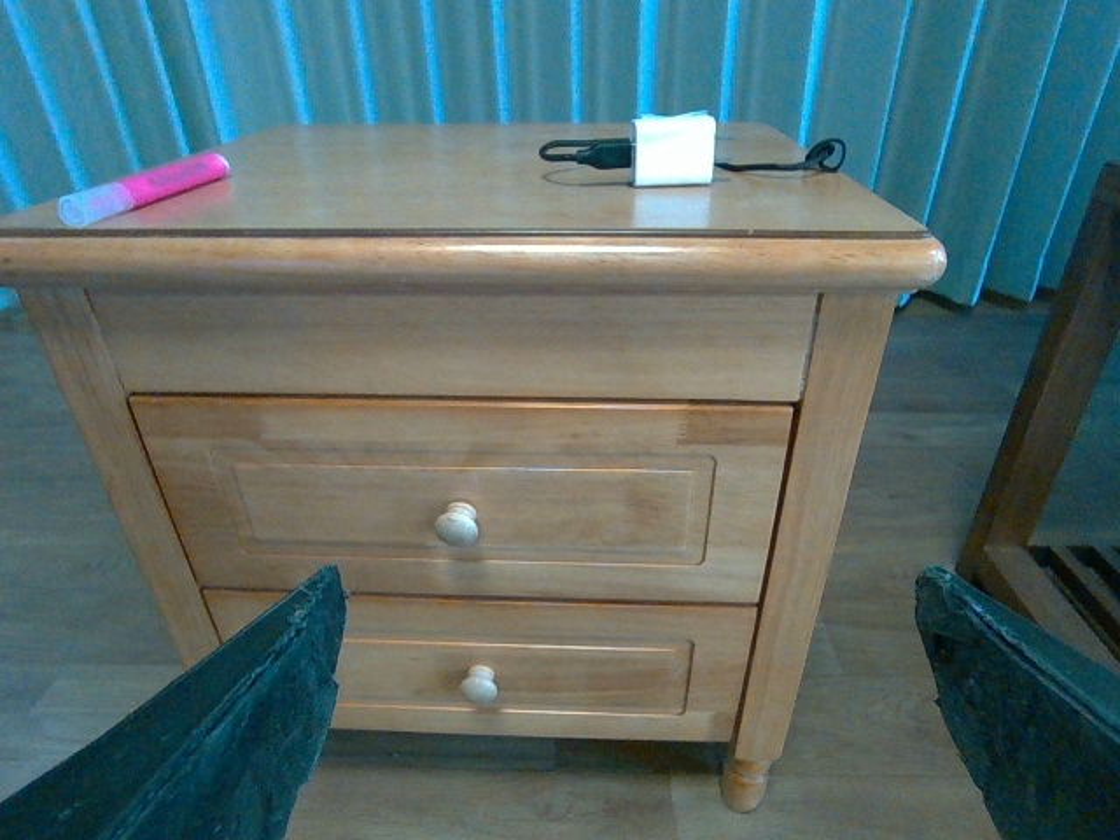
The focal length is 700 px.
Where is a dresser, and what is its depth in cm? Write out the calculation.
Pixel: (553, 401)
Opposite edges: (41, 336), (843, 502)
Span in the image = √((843 − 41)² + (502 − 336)²) = 819 px
Actual span ≈ 45.7 cm
Depth = focal length × actual span / span in the image = 700 × 45.7 / 819 = 39.1 cm
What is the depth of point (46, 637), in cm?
76.3
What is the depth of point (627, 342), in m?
0.36
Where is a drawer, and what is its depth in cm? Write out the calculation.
Pixel: (604, 503)
Opposite edges: (165, 494), (776, 505)
Span in the image = √((776 − 165)² + (505 − 494)²) = 611 px
Actual span ≈ 36.8 cm
Depth = focal length × actual span / span in the image = 700 × 36.8 / 611 = 42.2 cm
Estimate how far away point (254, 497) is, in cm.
42.1
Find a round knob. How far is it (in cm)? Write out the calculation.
Pixel: (457, 525)
Opposite edges: (456, 503), (456, 546)
Span in the image = 546 − 503 = 43 px
Actual span ≈ 2.6 cm
Depth = focal length × actual span / span in the image = 700 × 2.6 / 43 = 42.3 cm
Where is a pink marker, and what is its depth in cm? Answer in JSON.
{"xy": [83, 209], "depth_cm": 35.3}
